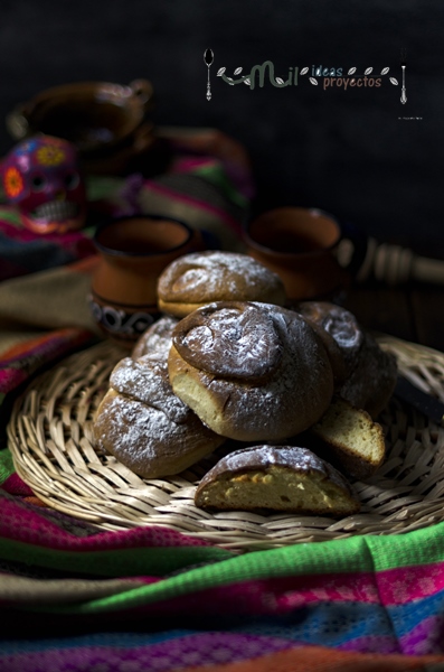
i need the depth for the round bread roll at (276, 483)
In cm, please.
Answer:
71.0 centimetres.
i need the depth for the clay mug at (134, 270)
In cm, please.
Answer:
85.4 centimetres.
i need the depth for the spot at (330, 263)
In cm, please.
Answer:
86.4 centimetres.
i need the depth for the clay pot at (91, 120)
In cm, please.
Answer:
110.4 centimetres.
